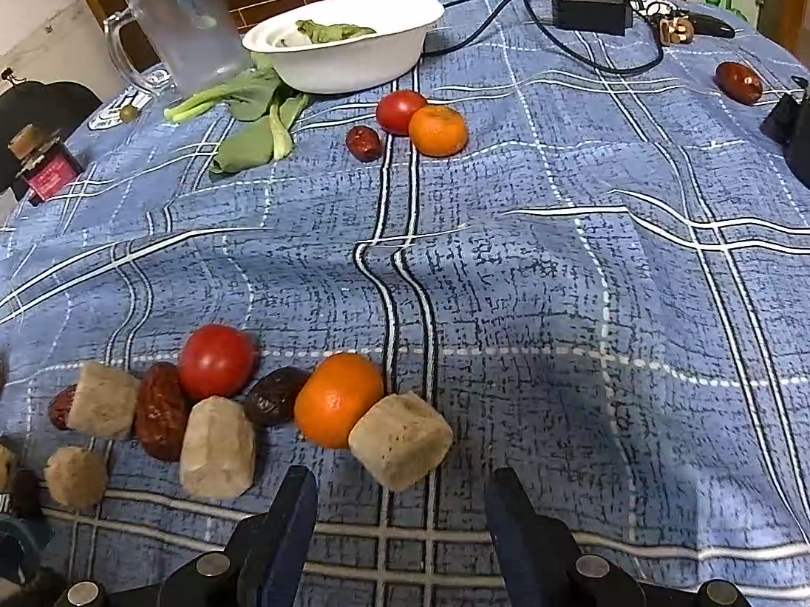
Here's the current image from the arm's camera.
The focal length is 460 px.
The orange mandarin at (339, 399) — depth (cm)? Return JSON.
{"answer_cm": 14.3}
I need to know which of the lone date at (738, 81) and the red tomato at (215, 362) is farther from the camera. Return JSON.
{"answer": "lone date"}
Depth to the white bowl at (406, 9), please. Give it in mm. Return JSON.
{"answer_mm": 285}
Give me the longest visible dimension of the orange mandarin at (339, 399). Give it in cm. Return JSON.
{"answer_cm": 3.4}
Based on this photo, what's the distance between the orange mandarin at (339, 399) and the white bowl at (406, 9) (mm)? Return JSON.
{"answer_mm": 326}
